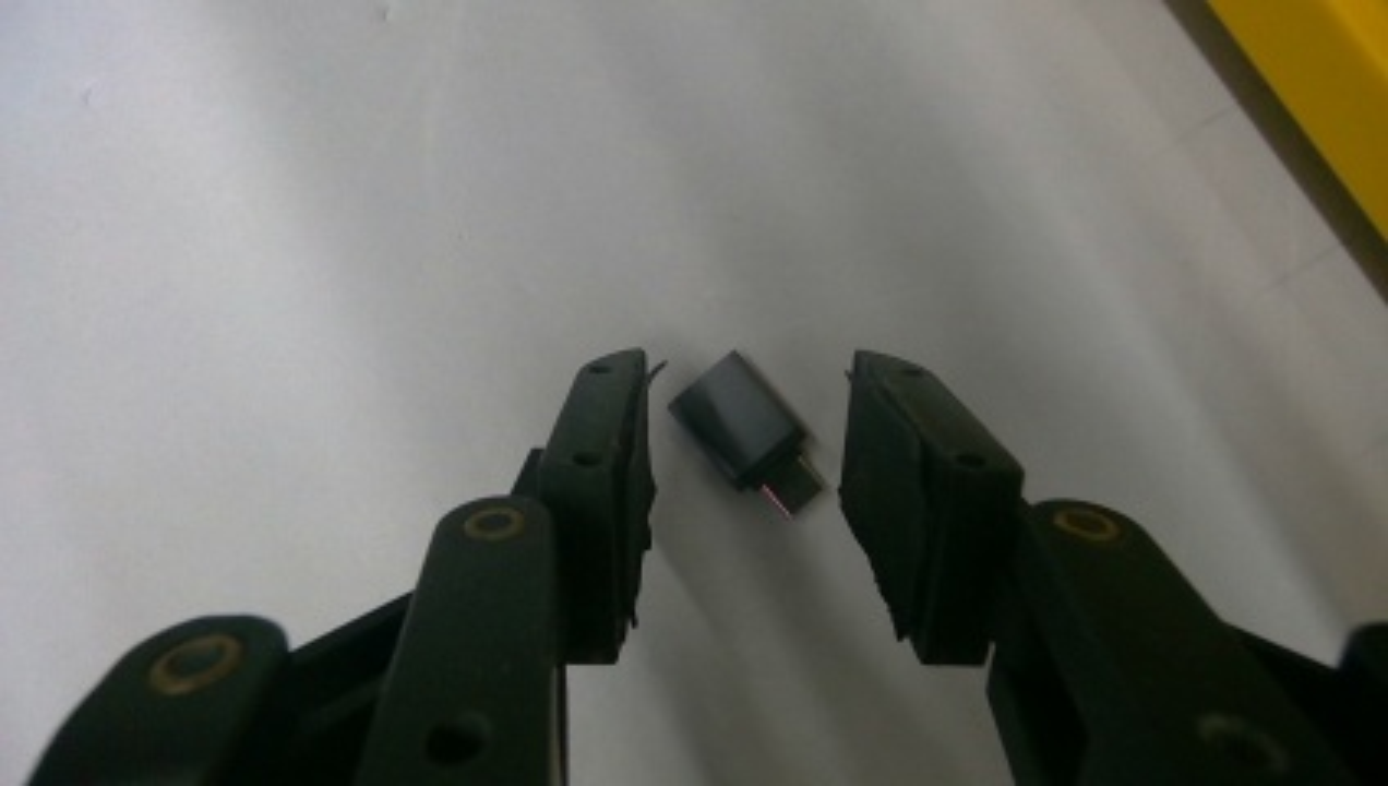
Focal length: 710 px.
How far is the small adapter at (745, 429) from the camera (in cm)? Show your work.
Real size ≈ 2.6 cm
Endpoints: (703, 378), (806, 502)
Apparent size = √((806 - 703)² + (502 - 378)²) = 161 px
Depth = focal length · real size / apparent size = 710 · 2.6 / 161 = 11.5 cm
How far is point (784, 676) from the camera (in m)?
0.115
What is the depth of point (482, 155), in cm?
12.6
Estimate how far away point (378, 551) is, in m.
0.117
